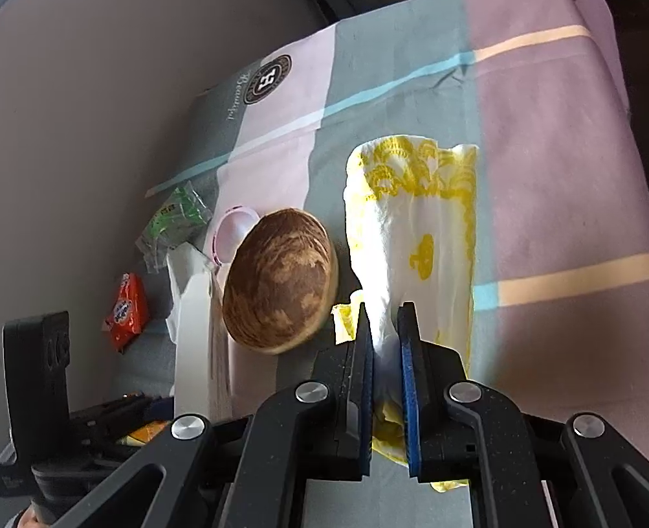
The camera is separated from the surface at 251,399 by 289 mm.
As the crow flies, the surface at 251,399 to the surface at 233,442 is 225 mm.
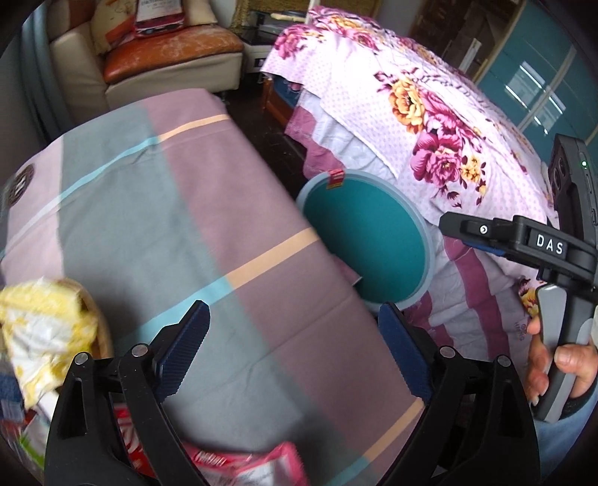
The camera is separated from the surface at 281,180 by 919 mm.
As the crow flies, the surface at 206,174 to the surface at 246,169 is 44 mm.
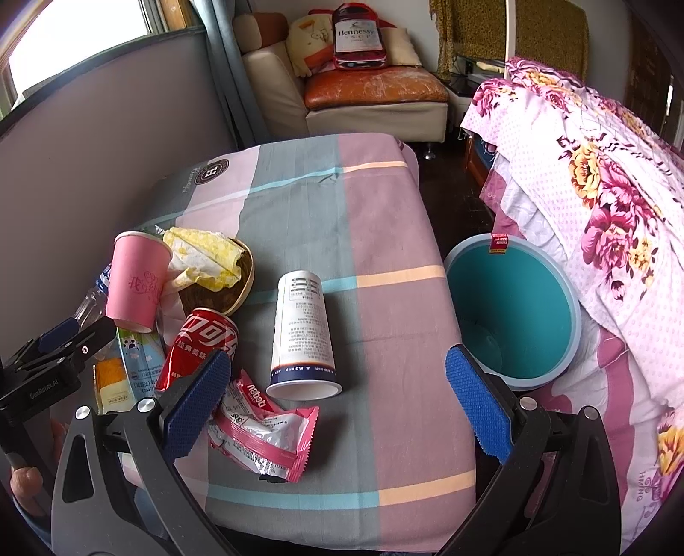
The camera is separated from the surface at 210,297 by 275 mm.
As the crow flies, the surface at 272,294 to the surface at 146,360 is 159 mm.
